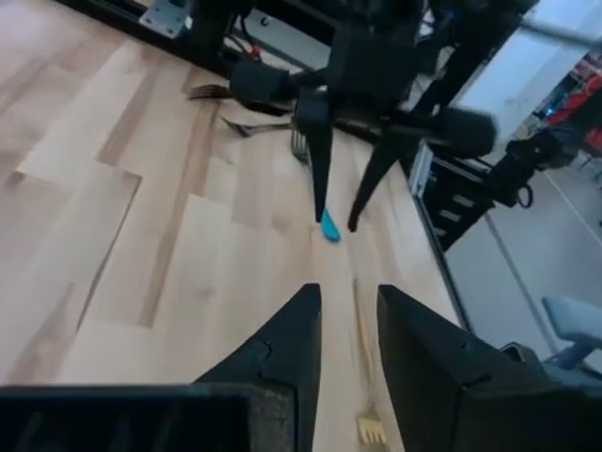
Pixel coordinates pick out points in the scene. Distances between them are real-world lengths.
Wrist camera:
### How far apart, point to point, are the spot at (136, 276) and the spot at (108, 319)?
4.0 centimetres

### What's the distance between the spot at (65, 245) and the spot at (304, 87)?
20.5 centimetres

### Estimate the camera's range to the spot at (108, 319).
27.2 centimetres

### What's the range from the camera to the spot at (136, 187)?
36.7 centimetres

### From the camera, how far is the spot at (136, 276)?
30.4 centimetres

